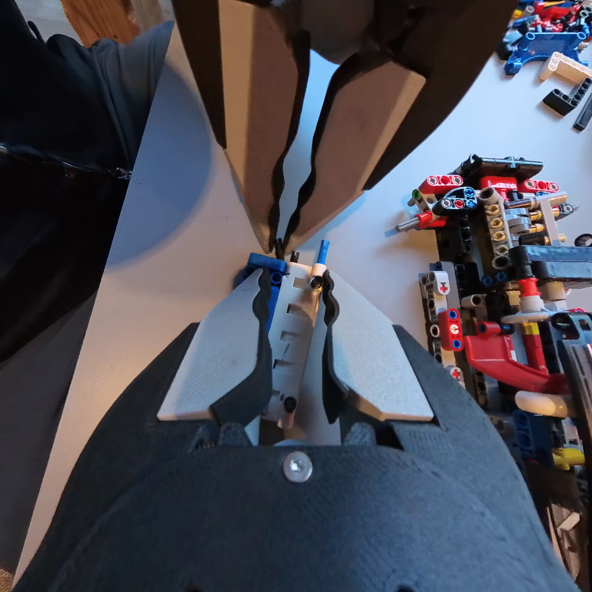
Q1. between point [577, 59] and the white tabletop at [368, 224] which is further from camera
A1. Point [577, 59]

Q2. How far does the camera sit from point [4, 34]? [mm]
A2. 152 millimeters

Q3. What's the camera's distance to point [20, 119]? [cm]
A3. 15.5 centimeters

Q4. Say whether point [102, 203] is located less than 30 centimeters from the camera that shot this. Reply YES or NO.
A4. YES

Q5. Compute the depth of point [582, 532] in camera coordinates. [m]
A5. 0.081 meters

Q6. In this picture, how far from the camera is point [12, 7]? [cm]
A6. 16.1 centimeters

